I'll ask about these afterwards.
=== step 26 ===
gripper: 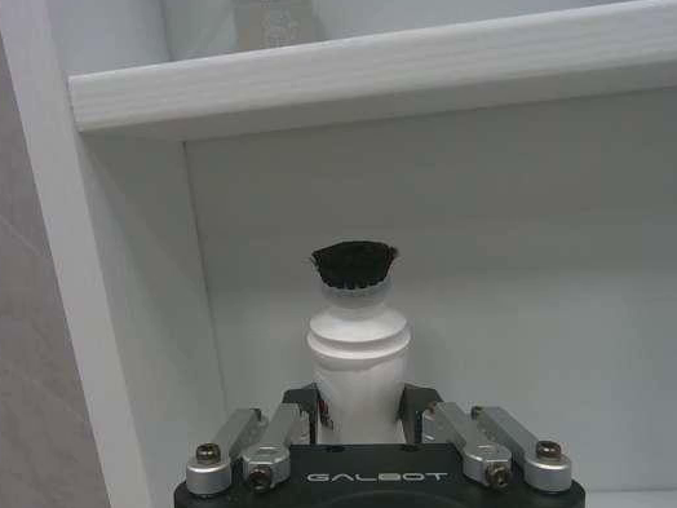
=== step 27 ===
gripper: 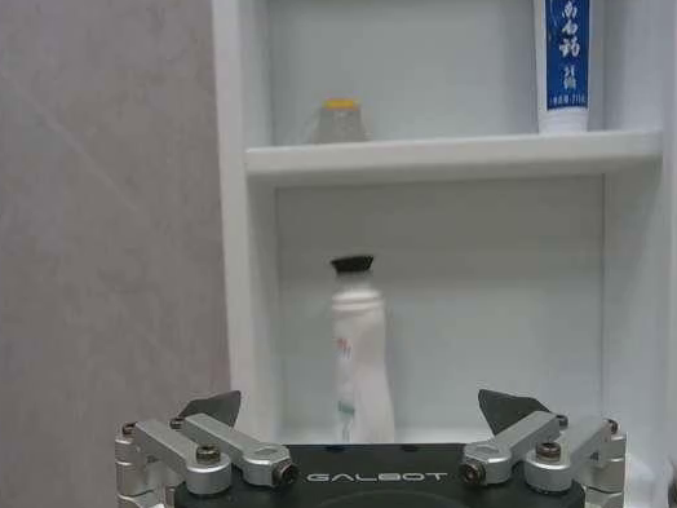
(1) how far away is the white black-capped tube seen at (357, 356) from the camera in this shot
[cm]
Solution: about 35.7 centimetres
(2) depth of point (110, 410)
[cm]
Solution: about 46.0 centimetres
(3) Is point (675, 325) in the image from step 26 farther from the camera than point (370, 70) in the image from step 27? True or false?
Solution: false
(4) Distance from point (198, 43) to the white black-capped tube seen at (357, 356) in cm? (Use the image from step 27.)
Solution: about 30.1 centimetres
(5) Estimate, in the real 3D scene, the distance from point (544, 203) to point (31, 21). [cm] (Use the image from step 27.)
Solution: about 47.8 centimetres
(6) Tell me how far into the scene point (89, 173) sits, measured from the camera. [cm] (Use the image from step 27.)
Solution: about 46.1 centimetres
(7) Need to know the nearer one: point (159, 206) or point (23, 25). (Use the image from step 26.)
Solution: point (23, 25)
